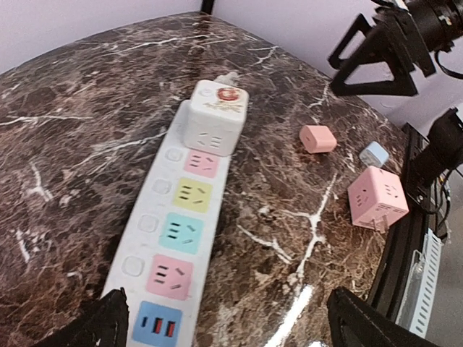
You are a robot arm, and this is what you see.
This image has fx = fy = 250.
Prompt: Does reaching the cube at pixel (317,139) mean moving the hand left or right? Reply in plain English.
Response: To center on the cube at pixel (317,139), the arm must translate right.

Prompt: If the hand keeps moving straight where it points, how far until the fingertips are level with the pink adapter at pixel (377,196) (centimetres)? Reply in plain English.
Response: The forward offset of the pink adapter at pixel (377,196) from the gripper's fingertips along the gripper's axis is 16.3 cm.

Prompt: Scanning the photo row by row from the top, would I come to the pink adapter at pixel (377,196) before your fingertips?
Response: Yes.

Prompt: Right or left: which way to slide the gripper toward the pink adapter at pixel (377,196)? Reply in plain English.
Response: For alignment with the pink adapter at pixel (377,196), the direction of travel is right.

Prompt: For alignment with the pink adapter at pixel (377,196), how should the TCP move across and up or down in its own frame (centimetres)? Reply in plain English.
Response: The sideways and vertical offset from the gripper's axis to the pink adapter at pixel (377,196) is 17.8 cm to the right and 4.2 cm down.

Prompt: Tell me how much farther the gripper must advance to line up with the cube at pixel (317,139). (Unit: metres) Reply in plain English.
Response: The forward distance from the fingertips along the tool axis to the cube at pixel (317,139) is 0.271 m.

